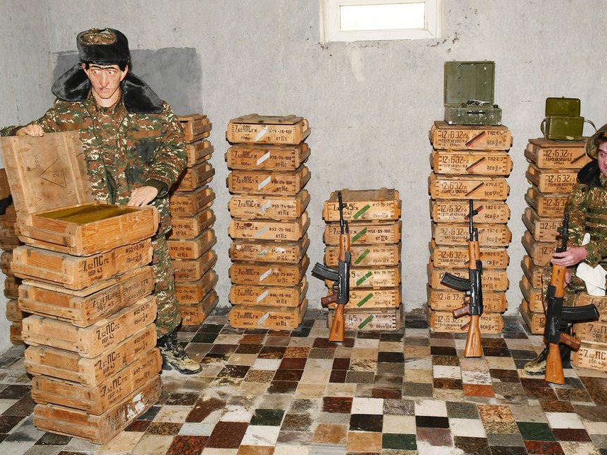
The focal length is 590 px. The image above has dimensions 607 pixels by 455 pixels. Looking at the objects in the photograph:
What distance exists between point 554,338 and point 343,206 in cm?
233

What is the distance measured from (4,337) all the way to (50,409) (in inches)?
76.4

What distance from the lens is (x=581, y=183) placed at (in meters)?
5.31

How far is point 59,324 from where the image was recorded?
429 cm

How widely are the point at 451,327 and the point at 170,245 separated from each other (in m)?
3.12

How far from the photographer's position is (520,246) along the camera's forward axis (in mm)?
6567

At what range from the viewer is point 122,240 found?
440cm

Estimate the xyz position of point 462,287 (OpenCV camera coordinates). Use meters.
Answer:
(1.53, 0.58, 5.64)

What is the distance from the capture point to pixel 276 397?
4.99 meters

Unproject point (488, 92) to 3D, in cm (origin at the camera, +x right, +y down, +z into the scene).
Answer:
(196, -142, 616)

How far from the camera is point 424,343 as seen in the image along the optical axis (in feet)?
19.5

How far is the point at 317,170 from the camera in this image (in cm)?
679

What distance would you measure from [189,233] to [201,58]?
6.48ft

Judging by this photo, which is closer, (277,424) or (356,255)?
(277,424)

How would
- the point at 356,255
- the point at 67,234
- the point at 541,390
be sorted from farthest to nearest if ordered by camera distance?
the point at 356,255
the point at 541,390
the point at 67,234

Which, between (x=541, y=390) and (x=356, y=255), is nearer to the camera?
(x=541, y=390)

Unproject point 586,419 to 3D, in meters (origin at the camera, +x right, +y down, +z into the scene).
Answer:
(2.18, 1.47, 4.48)

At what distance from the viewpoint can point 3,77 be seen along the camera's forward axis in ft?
20.1

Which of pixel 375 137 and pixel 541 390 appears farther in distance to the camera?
pixel 375 137

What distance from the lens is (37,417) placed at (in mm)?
4614

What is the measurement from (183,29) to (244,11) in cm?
71

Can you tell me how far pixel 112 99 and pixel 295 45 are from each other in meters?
2.20

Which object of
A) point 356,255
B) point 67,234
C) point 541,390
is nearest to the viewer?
point 67,234
